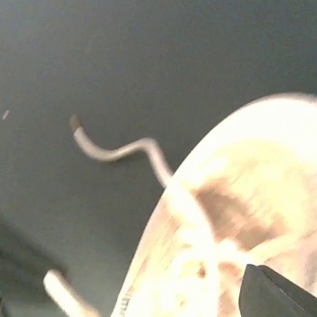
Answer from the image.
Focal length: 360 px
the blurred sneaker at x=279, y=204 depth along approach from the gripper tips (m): 0.07
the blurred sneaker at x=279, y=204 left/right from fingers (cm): 7 right
